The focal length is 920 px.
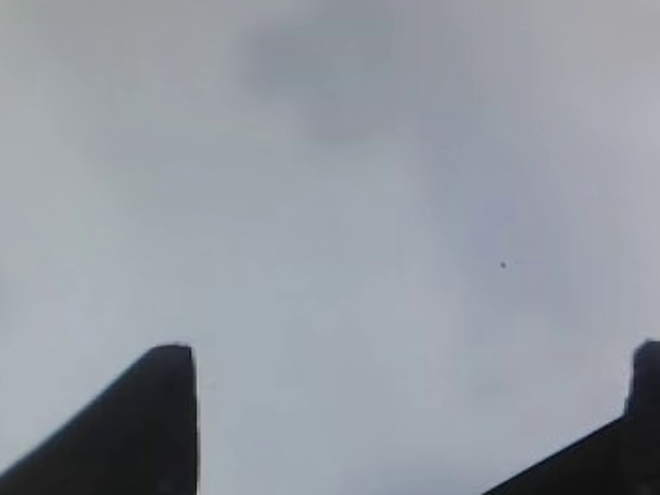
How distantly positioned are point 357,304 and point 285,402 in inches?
1.65

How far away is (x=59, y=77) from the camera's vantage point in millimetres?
329

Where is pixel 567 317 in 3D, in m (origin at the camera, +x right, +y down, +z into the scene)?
(0.090, 0.027, 0.347)

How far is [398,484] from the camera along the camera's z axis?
1.095 ft

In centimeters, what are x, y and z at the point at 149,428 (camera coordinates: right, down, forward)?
(-1.9, 1.9, 10.1)

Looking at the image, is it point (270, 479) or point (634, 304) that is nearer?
point (270, 479)

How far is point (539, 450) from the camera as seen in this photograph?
1.121 ft

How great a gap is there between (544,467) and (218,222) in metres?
0.152

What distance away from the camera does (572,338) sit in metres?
0.347

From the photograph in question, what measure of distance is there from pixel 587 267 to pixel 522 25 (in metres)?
0.098

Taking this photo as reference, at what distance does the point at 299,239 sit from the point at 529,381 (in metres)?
0.100

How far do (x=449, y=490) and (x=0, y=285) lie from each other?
0.556 feet

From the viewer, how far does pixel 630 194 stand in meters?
0.355

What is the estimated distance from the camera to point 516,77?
35.3 centimetres

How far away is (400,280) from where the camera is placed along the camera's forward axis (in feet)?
1.115

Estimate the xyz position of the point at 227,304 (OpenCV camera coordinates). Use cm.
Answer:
(-3.6, 2.0, 33.0)

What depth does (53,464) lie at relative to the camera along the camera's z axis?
92mm

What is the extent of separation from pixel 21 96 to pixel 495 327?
188 millimetres

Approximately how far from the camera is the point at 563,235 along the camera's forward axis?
0.350 meters

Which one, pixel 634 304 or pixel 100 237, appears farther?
pixel 634 304
